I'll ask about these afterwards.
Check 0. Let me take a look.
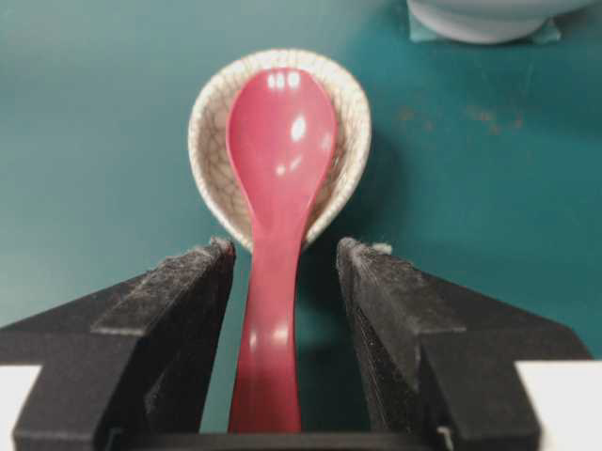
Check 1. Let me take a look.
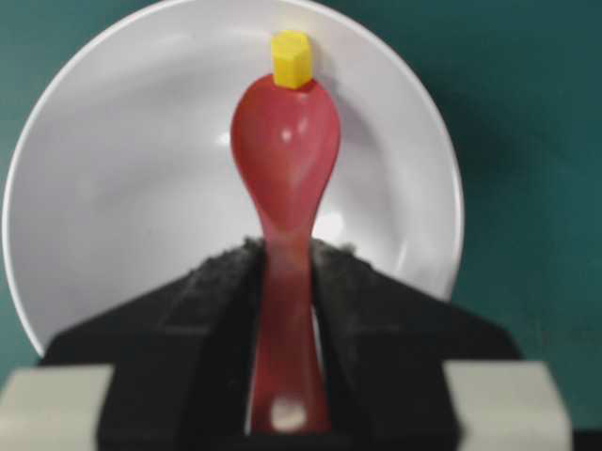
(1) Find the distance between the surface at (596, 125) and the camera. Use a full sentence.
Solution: Seen from the camera, the surface at (596, 125) lies at a depth of 25.6 cm.
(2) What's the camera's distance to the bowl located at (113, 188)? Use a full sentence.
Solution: Seen from the camera, the bowl located at (113, 188) lies at a depth of 24.3 cm.
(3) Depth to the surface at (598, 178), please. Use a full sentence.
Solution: From where the picture was taken, the surface at (598, 178) is about 25.5 cm away.
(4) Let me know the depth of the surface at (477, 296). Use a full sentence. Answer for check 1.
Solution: The distance between the camera and the surface at (477, 296) comes out to 25.6 cm.
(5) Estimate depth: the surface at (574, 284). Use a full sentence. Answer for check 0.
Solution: Along the camera's viewing axis, the surface at (574, 284) is 20.1 cm out.
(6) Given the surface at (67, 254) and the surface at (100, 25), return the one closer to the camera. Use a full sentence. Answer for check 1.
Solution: Between the surface at (67, 254) and the surface at (100, 25), the one more in the foreground is the surface at (67, 254).
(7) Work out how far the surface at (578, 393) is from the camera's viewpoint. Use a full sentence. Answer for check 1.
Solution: The range from the camera to the surface at (578, 393) is 24.9 cm.
